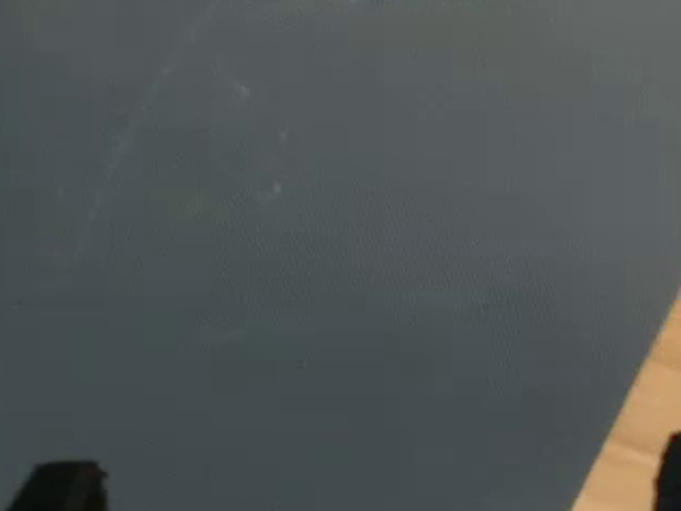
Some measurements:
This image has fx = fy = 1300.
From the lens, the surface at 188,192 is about 0.253 m away.
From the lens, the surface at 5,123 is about 0.247 m away.
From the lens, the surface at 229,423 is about 0.273 m away.
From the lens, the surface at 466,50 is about 0.244 m away.
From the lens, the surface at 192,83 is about 0.245 m away.
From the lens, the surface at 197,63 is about 0.243 m away.
